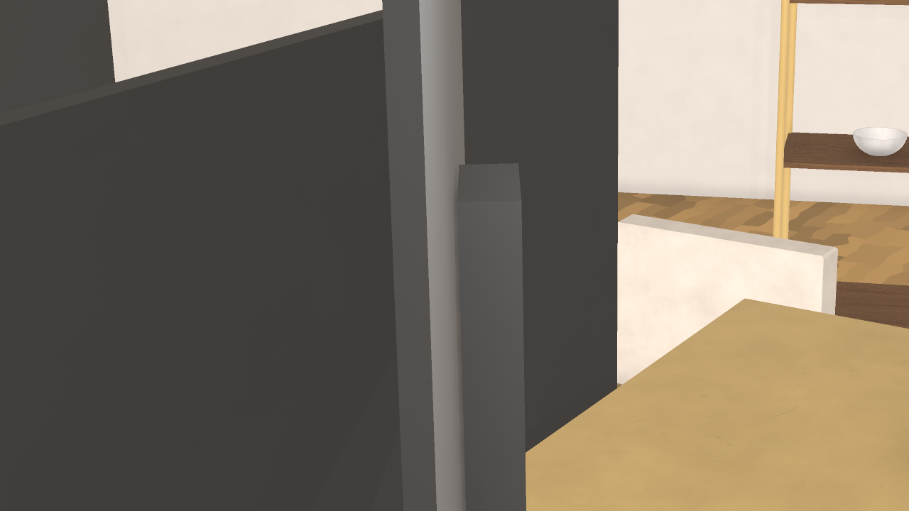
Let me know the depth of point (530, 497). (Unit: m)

1.012 meters.

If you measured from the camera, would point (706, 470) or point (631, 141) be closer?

Point (706, 470).

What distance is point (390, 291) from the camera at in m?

1.133 meters.

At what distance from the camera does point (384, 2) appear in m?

0.357 meters.

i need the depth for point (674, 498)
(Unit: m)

1.006 meters.

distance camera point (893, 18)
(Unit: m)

3.617 meters.

